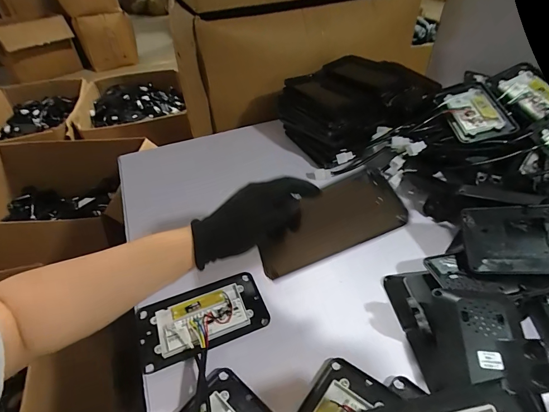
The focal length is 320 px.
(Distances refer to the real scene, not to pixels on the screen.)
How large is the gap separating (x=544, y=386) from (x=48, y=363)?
0.919 m

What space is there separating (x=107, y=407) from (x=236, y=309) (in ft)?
2.200

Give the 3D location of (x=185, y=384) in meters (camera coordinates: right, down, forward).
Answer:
(-0.098, 0.196, 0.356)

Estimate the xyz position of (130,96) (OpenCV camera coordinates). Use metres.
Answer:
(-0.796, -0.604, 1.798)

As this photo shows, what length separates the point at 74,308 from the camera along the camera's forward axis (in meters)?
0.338

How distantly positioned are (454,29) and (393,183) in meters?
0.578

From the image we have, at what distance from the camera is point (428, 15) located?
1676 mm

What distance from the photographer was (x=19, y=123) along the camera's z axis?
69.75 inches

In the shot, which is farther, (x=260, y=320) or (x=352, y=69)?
(x=352, y=69)

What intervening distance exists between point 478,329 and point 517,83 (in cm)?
50.0

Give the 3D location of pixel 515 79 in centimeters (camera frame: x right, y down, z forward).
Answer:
(45.1, -23.6, 60.6)

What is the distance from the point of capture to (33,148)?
137.8 cm

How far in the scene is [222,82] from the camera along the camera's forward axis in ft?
3.245

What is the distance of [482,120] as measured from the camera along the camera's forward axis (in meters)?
0.565

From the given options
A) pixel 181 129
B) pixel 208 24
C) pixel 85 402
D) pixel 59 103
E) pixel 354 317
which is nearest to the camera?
pixel 354 317

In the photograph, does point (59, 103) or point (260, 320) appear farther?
point (59, 103)

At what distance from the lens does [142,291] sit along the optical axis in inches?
14.10

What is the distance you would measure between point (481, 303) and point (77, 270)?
0.434 metres

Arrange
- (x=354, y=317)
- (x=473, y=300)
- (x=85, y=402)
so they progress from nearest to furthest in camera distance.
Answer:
(x=473, y=300)
(x=354, y=317)
(x=85, y=402)

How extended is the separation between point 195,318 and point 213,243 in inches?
4.38

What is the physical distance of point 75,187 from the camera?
1.433 meters

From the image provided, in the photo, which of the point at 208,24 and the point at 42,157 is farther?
the point at 42,157

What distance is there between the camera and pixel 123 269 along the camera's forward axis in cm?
34.7
